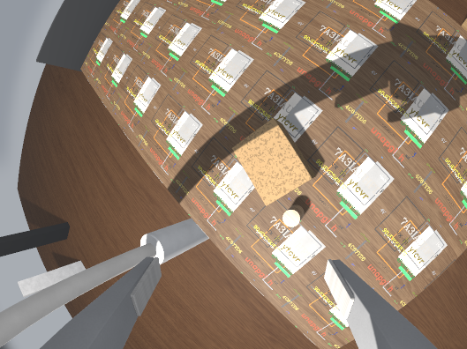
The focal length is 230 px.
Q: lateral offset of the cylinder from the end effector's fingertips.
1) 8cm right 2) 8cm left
1) 8cm right
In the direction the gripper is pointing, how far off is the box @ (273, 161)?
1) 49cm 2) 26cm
2) 26cm
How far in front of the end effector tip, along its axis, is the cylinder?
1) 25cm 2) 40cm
1) 25cm
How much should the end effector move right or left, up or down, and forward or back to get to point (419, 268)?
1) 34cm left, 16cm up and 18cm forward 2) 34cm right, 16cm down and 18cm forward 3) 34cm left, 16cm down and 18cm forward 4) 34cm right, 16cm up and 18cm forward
2) 34cm right, 16cm down and 18cm forward
